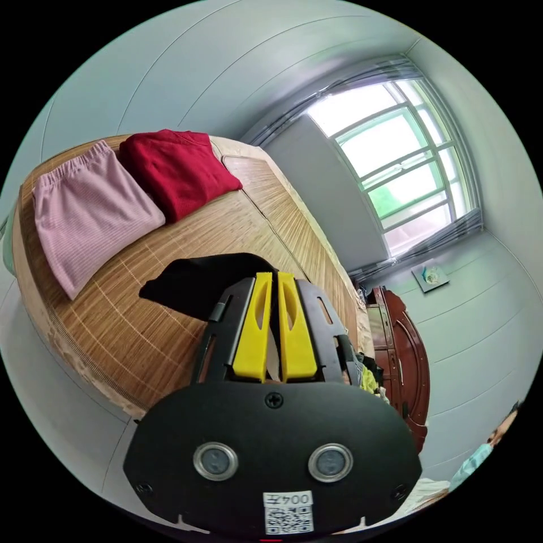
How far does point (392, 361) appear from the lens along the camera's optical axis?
1286 millimetres

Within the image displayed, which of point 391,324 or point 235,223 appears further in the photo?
point 391,324

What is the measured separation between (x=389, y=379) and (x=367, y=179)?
2.53 metres

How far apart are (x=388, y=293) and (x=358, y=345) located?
1.32m

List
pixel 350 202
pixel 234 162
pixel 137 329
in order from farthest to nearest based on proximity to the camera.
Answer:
pixel 350 202, pixel 234 162, pixel 137 329

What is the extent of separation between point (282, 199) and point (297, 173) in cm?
126.9

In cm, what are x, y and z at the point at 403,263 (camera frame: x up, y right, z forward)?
(21.5, 222.6, 220.7)

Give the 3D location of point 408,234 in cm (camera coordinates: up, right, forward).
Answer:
(69.4, 222.9, 203.0)

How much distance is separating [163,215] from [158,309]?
0.24m

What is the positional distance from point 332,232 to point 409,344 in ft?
6.30

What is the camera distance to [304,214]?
137.8 cm

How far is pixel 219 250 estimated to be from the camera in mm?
473

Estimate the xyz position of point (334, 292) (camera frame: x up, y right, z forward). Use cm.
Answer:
(-13.0, 48.6, 121.7)

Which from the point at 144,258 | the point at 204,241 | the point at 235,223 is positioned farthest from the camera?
the point at 235,223

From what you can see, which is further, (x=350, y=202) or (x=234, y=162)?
(x=350, y=202)

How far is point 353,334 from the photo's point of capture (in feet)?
4.29

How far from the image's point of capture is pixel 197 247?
1.354ft

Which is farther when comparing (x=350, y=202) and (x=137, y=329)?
(x=350, y=202)

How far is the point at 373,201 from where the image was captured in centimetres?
196.1

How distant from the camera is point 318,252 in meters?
1.28

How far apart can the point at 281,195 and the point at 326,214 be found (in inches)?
52.86

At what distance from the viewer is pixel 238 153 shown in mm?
809

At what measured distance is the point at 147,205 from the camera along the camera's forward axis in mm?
279
